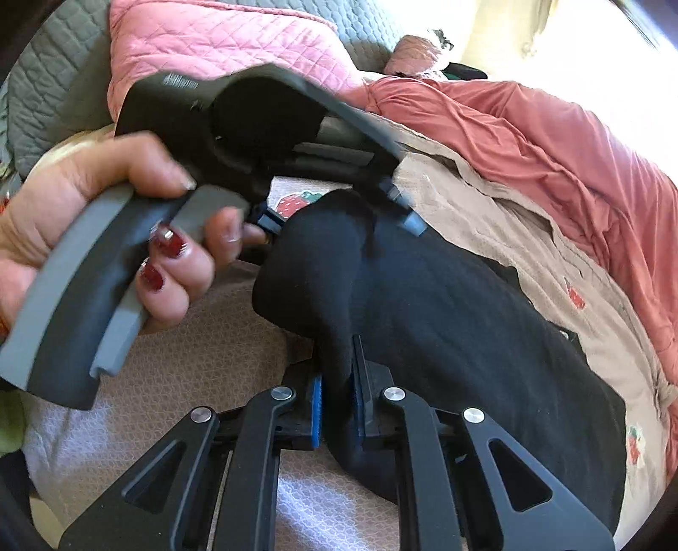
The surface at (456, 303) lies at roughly 167 mm from the camera.
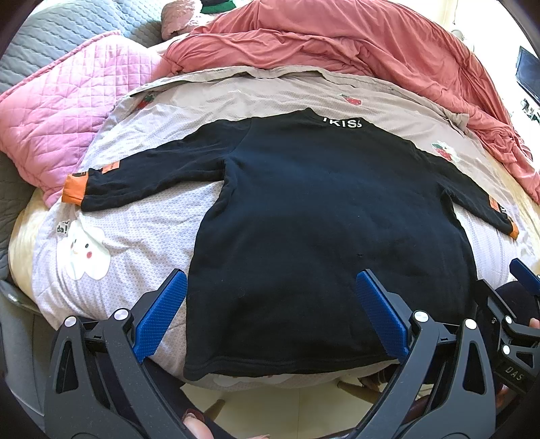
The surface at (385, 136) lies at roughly 382 mm from the camera.
